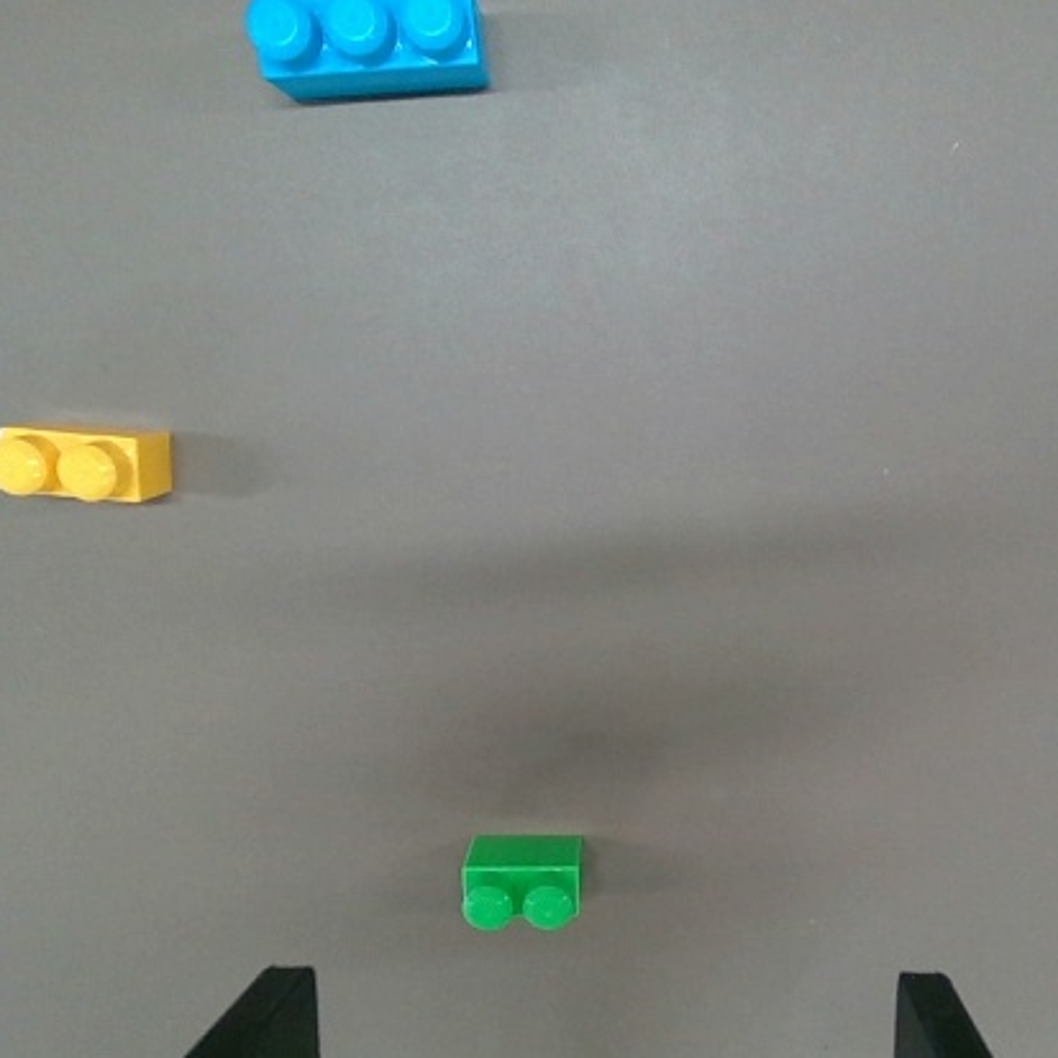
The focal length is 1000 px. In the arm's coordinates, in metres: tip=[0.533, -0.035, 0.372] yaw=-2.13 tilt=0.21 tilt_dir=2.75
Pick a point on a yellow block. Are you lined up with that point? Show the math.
Yellow block: pixel (98, 467)
Going straight down, the gripper lands at: (626, 527)
Gap right in the image ≈ -0.240 m
Gap up in the image ≈ 0.047 m
Image right, in the arm's axes = (cos(yaw), sin(yaw)) = (cos(-2.13), sin(-2.13)) = (-0.531, -0.848)
Image up, in the arm's axes = (-sin(yaw), cos(yaw)) = (0.848, -0.531)
Move = gap right · image right + gap up · image up = -0.240 · (-0.531, -0.848) + 0.047 · (0.848, -0.531) = (0.167, 0.179) m
New position = tip + move = (0.533, -0.035) + (0.167, 0.179) = (0.700, 0.144) m
Distance to move = √(0.167² + 0.179²) = 0.245 m
Lined up (within 0.02 m)? 0.245 ≥ 0.02, so no
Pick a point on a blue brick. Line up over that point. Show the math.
Blue brick: pixel (326, 47)
Going straight down, the gripper lands at: (626, 527)
Gap right in the image ≈ -0.121 m
Gap up in the image ≈ 0.222 m
Image right, in the arm's axes = (cos(yaw), sin(yaw)) = (cos(-2.13), sin(-2.13)) = (-0.531, -0.848)
Image up, in the arm's axes = (-sin(yaw), cos(yaw)) = (0.848, -0.531)
Move = gap right · image right + gap up · image up = -0.121 · (-0.531, -0.848) + 0.222 · (0.848, -0.531) = (0.253, -0.015) m
New position = tip + move = (0.533, -0.035) + (0.253, -0.015) = (0.786, -0.050) m
Distance to move = √(0.253² + (-0.015)²) = 0.253 m
Lined up already (within 0.02 m)? 0.253 ≥ 0.02, so no
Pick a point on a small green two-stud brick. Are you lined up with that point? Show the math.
Small green two-stud brick: pixel (516, 877)
Going straight down, the gripper lands at: (626, 527)
Gap right in the image ≈ -0.067 m
Gap up in the image ≈ -0.186 m
Image right, in the arm's axes = (cos(yaw), sin(yaw)) = (cos(-2.13), sin(-2.13)) = (-0.531, -0.848)
Image up, in the arm's axes = (-sin(yaw), cos(yaw)) = (0.848, -0.531)
Move = gap right · image right + gap up · image up = -0.067 · (-0.531, -0.848) + (-0.186) · (0.848, -0.531) = (-0.122, 0.156) m
New position = tip + move = (0.533, -0.035) + (-0.122, 0.156) = (0.411, 0.121) m
Distance to move = √((-0.122)² + 0.156²) = 0.198 m
Lined up (within 0.02 m)? 0.198 ≥ 0.02, so no
